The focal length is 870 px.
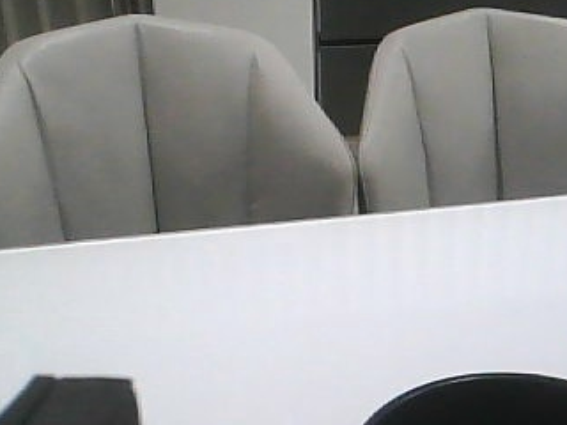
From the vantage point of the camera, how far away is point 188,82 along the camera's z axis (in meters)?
1.185

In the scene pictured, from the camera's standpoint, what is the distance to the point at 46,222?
1121mm

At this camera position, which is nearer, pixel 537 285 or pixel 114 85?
pixel 537 285

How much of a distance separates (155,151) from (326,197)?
0.794 feet

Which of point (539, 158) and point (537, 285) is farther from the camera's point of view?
point (539, 158)

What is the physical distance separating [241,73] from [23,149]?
0.289m

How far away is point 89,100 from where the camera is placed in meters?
1.158

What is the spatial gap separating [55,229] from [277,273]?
1.350 ft

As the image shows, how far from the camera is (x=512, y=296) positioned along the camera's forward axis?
76.1 centimetres

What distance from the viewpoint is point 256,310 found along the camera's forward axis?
0.758 metres

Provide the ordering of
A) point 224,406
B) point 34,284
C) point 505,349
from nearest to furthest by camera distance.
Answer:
1. point 224,406
2. point 505,349
3. point 34,284

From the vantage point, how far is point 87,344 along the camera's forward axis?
2.356ft

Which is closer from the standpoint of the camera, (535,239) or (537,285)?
(537,285)

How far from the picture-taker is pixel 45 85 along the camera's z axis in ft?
3.718

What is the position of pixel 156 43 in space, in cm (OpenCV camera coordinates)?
(-16.5, -22.3, 119.5)

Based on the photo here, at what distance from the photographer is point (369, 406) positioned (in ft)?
2.007

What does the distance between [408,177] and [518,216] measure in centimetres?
27.7

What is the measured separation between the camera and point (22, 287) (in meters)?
0.819

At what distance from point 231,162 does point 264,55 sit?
5.96 inches

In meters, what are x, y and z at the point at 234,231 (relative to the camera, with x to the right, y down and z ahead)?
(-0.051, 0.020, 0.927)

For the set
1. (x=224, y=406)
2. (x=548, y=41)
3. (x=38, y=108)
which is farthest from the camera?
(x=548, y=41)

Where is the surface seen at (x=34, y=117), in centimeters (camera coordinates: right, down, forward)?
(-30.2, -11.5, 112.2)

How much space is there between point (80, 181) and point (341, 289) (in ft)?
1.601
